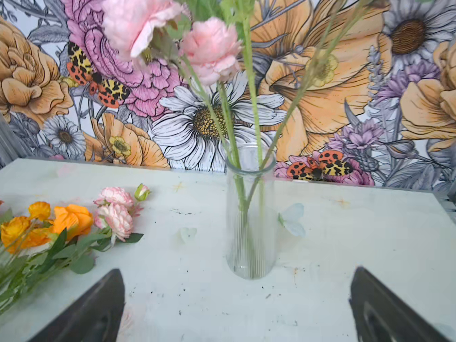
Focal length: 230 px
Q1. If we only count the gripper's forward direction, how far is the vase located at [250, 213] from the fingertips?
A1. 184 mm

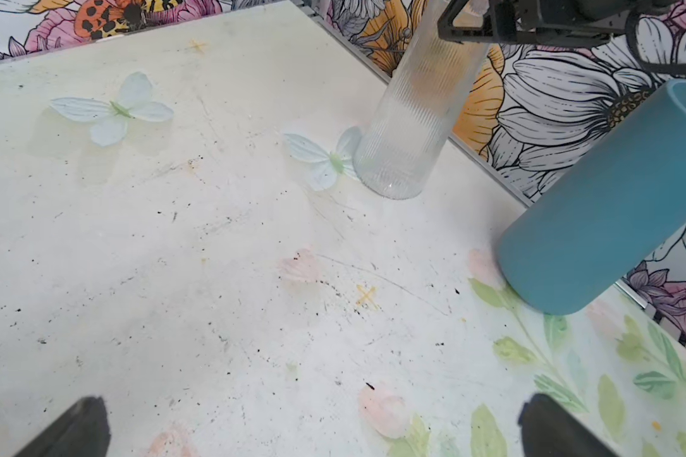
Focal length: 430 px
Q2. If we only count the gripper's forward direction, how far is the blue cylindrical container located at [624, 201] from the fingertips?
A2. 231 mm

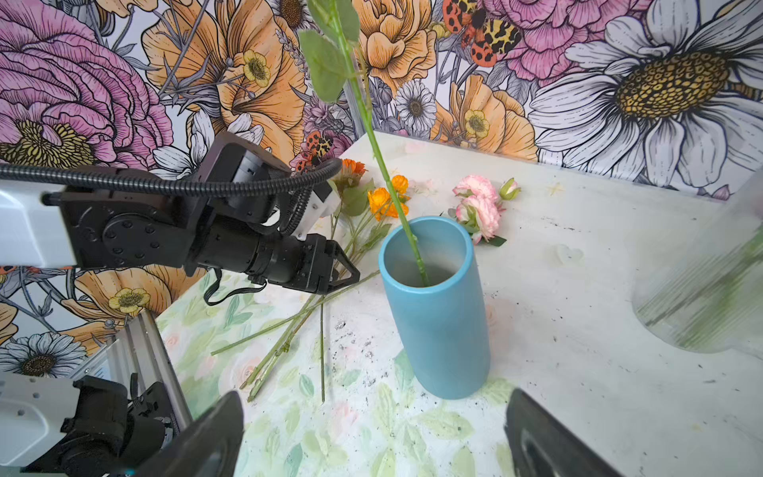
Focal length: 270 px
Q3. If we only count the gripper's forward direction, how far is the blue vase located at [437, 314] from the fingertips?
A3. 93 mm

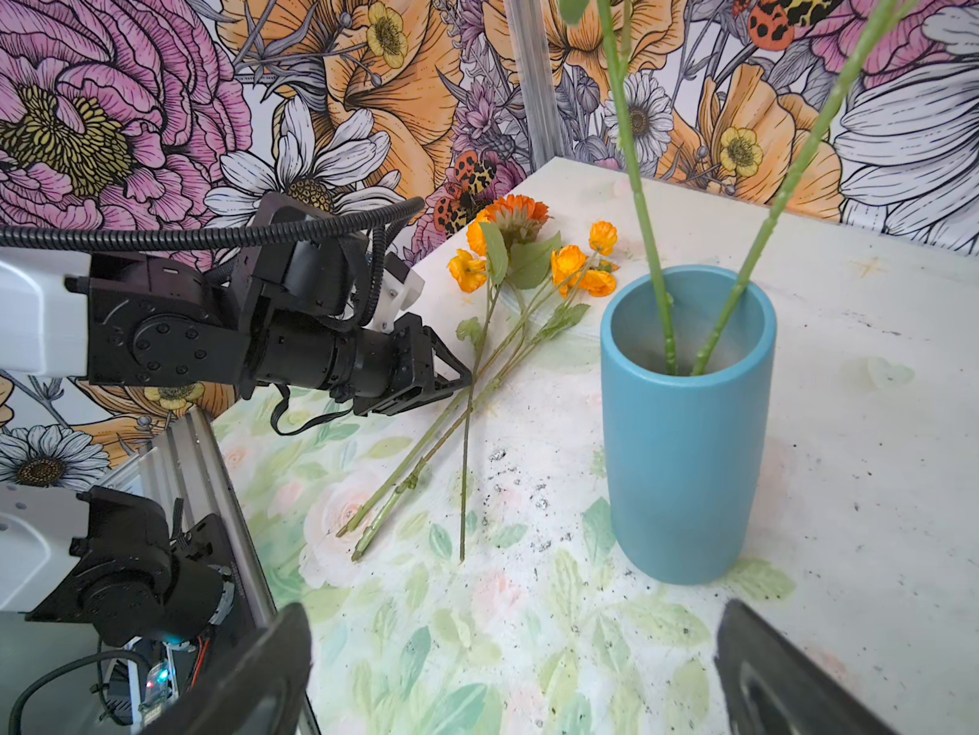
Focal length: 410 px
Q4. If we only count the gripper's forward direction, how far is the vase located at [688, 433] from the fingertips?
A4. 89 mm

